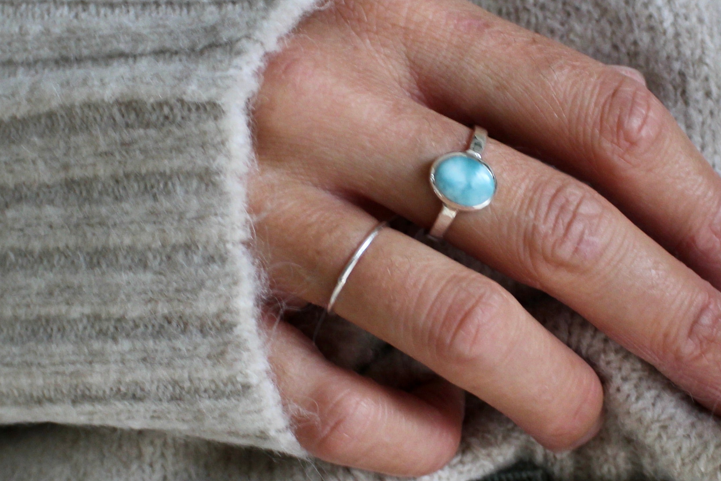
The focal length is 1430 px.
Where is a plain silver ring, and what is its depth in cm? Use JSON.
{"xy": [351, 267], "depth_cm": 26.9}
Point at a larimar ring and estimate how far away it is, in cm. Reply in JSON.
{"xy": [462, 181], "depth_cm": 26.5}
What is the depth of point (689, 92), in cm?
29.3
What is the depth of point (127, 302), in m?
0.266
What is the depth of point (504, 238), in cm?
26.7
